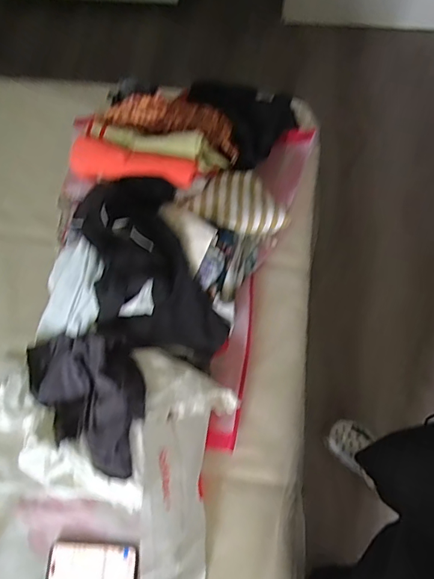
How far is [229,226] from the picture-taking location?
0.848 meters

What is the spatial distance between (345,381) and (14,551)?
34.89 inches

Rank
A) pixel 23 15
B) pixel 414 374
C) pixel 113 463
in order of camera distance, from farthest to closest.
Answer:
pixel 23 15 > pixel 414 374 > pixel 113 463

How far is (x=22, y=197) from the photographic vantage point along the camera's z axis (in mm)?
1060

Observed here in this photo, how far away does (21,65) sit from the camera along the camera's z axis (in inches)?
90.25

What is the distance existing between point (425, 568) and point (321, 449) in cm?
71.1

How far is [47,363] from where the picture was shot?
2.826 feet

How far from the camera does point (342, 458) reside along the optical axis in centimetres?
120.2

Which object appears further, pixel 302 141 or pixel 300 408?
pixel 302 141

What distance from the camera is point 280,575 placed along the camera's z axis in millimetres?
764

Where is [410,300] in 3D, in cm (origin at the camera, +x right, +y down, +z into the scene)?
(60.3, 3.5, 141.0)

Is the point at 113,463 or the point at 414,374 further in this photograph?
the point at 414,374

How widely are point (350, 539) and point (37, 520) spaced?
0.713 meters

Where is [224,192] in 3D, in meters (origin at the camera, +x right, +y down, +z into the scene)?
(0.015, -0.187, 0.877)

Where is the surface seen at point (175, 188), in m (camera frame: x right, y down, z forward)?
(-0.079, -0.192, 0.865)

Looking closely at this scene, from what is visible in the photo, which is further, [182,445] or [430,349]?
[430,349]

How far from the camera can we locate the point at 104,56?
224.0 centimetres

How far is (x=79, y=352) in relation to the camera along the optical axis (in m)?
0.793

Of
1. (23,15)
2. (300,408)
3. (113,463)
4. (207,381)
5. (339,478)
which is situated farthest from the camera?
(23,15)

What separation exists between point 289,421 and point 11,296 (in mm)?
631

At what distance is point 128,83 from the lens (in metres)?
0.929

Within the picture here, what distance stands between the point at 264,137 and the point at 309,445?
0.792 m

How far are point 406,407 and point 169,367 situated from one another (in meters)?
0.798
